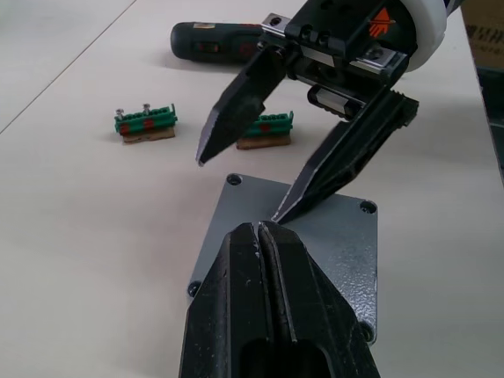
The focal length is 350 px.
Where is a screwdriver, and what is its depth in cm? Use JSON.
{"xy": [198, 41], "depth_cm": 31.8}
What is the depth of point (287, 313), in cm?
6.0
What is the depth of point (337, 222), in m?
0.142
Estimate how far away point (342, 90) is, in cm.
16.3
